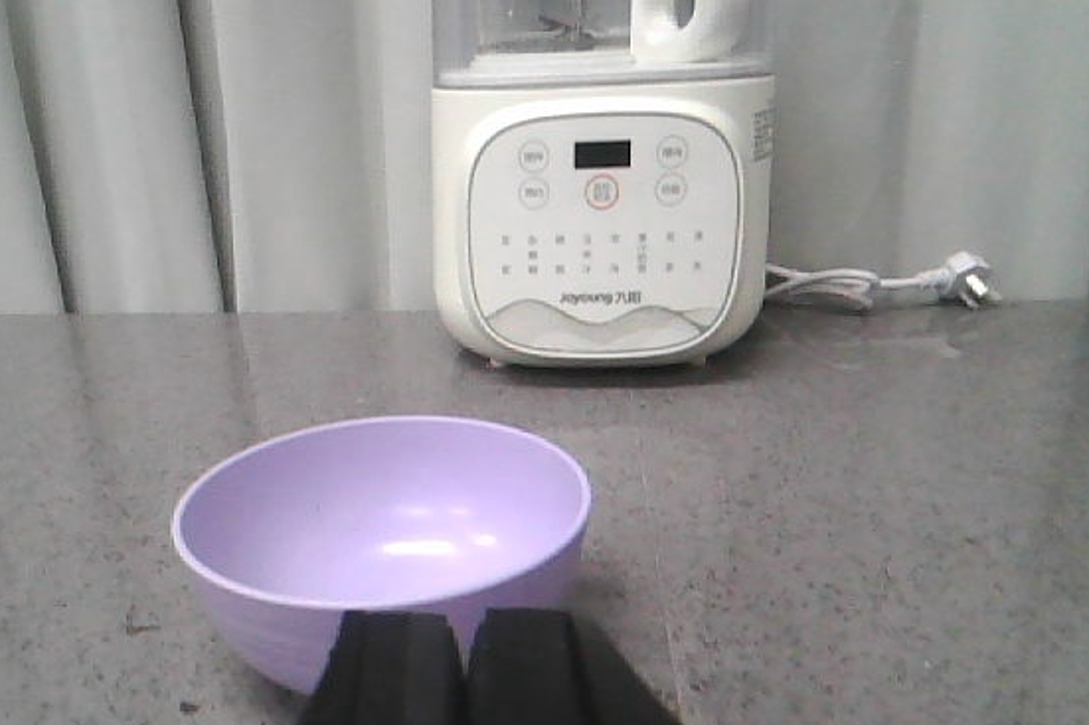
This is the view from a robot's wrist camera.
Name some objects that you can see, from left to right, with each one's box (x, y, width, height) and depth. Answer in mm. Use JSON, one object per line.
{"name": "purple bowl", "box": [172, 417, 419, 274], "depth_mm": 362}
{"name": "white power cord", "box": [765, 251, 235, 59], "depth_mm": 685}

